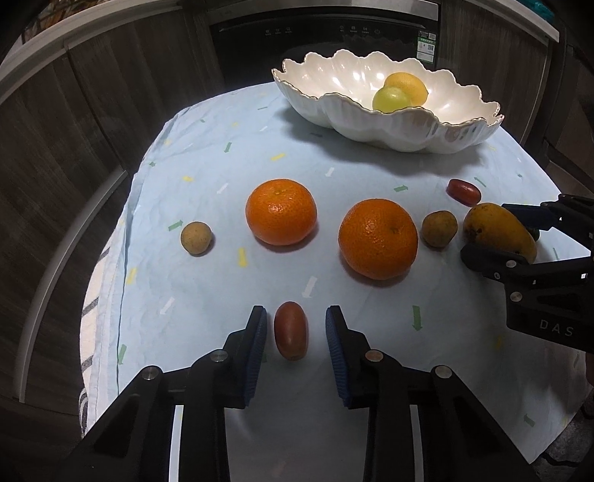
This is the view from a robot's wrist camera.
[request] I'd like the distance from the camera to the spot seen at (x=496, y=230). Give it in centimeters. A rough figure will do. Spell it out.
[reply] eleven centimetres
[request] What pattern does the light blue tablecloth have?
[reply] It has scattered small dashes in green, yellow and white.
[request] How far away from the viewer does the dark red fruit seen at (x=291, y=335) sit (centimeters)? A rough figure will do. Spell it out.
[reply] eleven centimetres
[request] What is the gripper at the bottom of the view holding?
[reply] Nothing, its jaws are open
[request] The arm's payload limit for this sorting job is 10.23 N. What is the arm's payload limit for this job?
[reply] 10.23 N
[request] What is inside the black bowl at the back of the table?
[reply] The bowl is white; it holds a yellow and a green fruit
